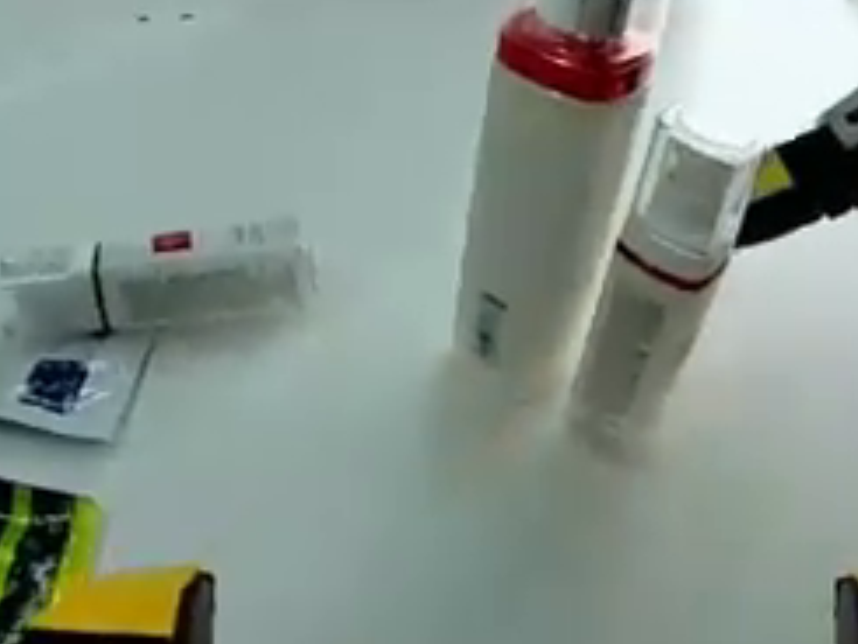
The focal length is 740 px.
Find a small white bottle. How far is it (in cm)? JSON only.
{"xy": [674, 250], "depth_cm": 19.3}
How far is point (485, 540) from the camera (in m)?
0.212
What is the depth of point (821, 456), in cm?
26.1
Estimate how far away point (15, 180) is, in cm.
30.4
